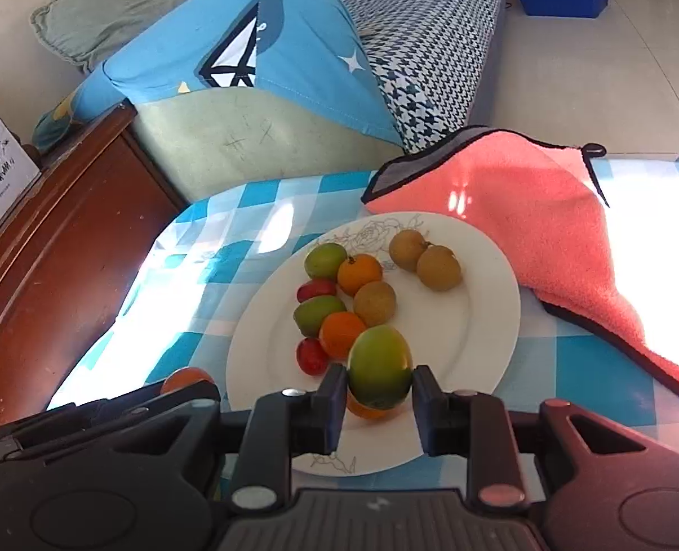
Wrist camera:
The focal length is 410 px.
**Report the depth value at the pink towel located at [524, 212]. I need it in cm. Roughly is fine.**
approx. 25 cm

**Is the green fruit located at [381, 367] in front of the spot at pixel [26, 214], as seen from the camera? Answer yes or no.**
yes

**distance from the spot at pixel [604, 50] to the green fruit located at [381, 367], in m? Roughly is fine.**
approx. 1.38 m

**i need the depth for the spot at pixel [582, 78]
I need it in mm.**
approx. 928 mm

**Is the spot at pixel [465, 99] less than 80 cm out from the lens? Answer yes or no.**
yes

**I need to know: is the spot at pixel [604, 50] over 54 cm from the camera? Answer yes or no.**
yes

